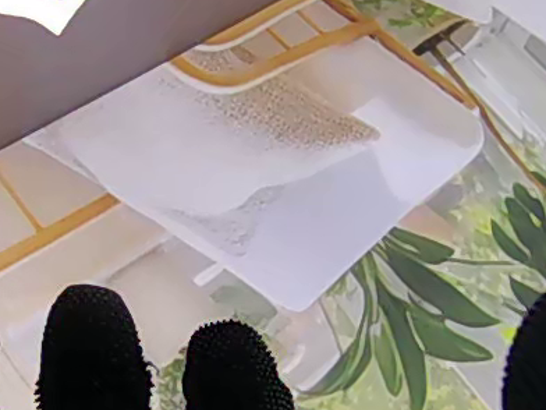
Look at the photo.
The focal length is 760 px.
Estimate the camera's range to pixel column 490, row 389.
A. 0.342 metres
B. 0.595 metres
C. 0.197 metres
B
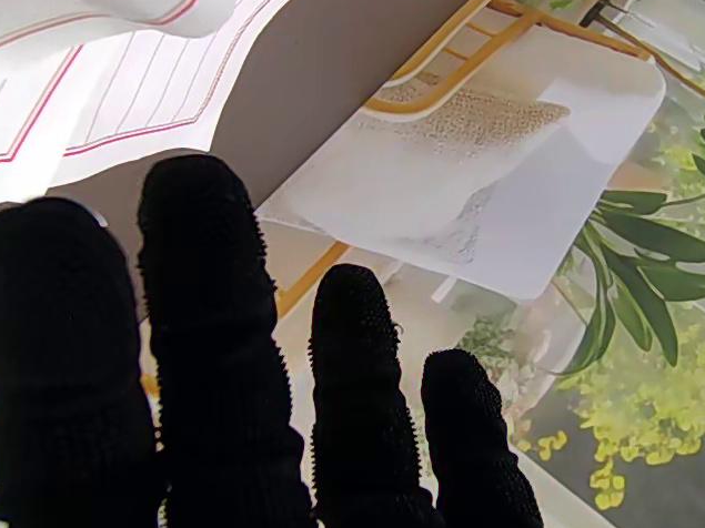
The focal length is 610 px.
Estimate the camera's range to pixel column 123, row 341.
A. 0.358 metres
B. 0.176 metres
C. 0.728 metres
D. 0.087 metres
D
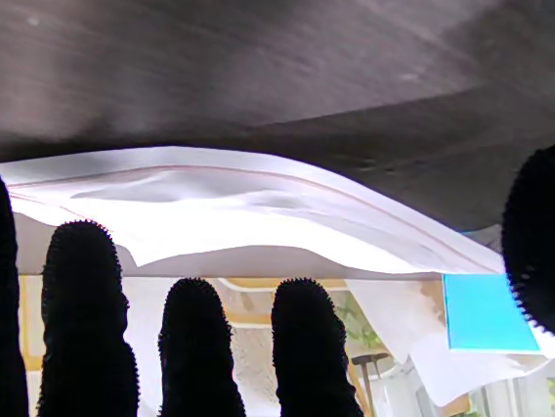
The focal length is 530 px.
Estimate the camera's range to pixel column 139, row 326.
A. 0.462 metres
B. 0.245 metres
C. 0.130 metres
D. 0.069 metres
A
